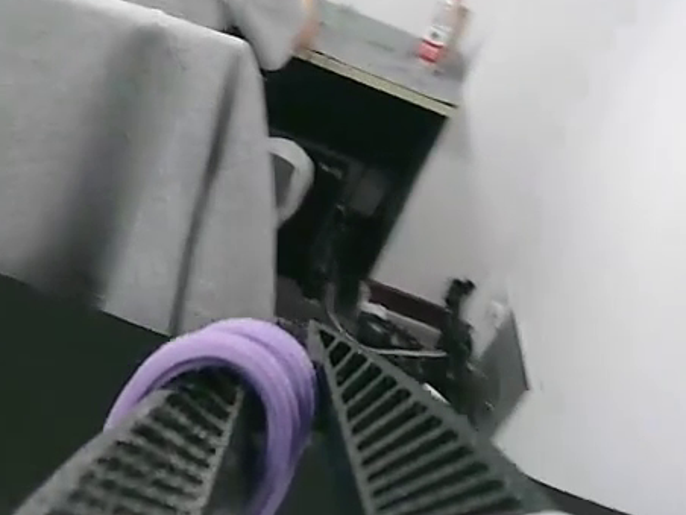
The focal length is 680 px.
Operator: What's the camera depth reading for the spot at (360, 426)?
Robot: 103 mm
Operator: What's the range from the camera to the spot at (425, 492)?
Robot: 90 mm
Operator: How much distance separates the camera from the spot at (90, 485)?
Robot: 89 mm
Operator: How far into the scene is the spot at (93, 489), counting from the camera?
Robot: 88 mm
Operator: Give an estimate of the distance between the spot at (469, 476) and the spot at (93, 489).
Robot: 48 mm
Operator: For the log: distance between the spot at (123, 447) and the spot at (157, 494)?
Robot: 10 mm
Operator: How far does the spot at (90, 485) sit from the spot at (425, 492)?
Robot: 42 mm
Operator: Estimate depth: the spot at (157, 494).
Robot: 90 mm
